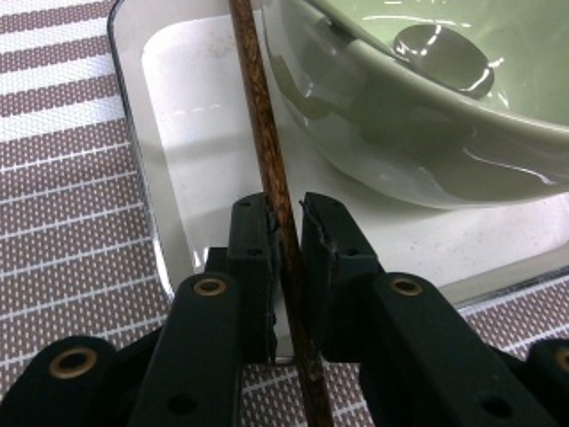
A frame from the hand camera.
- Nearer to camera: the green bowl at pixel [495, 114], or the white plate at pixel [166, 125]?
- The green bowl
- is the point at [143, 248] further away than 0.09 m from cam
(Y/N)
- Y
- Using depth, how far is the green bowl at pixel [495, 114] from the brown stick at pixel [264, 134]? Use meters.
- 0.056 m
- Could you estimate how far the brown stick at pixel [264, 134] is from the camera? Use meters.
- 0.106 m
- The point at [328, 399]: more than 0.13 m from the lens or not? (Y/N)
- N
